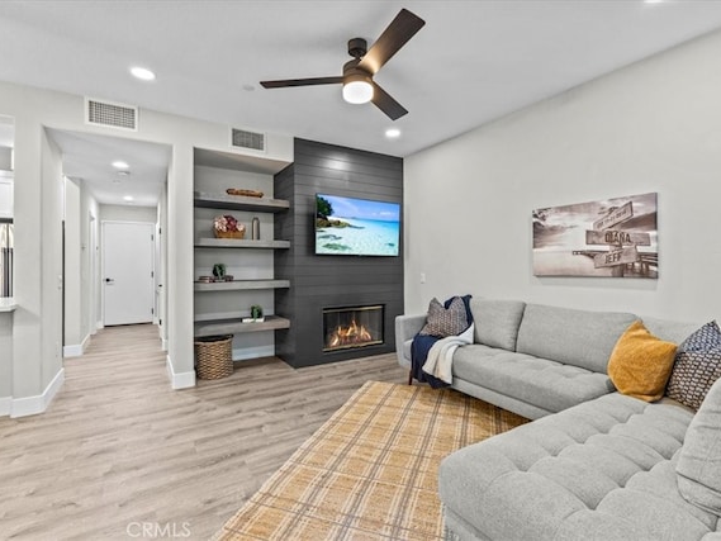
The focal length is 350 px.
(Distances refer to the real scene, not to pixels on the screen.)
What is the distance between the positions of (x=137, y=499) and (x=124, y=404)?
160 cm

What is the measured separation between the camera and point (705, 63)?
2.38 m

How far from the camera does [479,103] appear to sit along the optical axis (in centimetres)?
337

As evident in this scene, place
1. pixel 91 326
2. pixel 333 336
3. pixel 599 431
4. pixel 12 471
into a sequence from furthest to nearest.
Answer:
pixel 91 326
pixel 333 336
pixel 12 471
pixel 599 431

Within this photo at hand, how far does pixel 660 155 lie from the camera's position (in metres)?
2.60

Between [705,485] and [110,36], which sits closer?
[705,485]

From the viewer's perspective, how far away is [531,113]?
3.44 metres

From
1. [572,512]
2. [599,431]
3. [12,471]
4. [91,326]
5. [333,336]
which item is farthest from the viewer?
[91,326]

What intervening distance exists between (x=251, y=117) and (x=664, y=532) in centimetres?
407

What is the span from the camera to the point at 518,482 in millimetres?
1230

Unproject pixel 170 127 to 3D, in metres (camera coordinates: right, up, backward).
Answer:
(-1.93, 1.45, -3.59)

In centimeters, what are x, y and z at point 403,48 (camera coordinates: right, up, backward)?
(31, 158, -253)

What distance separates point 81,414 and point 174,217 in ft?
6.41

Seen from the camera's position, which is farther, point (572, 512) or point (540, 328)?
point (540, 328)

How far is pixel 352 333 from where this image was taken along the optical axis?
15.9 ft

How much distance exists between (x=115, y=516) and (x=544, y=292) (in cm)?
352

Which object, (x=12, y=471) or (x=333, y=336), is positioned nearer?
(x=12, y=471)

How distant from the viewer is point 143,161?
412 centimetres

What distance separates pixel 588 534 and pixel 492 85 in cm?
313

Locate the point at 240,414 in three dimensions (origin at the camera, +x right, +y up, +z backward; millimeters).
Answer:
(-1012, -1213, -2975)

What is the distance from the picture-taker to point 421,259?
4.80 m

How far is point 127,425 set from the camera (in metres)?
2.80

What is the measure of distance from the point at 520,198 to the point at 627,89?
1.16 m
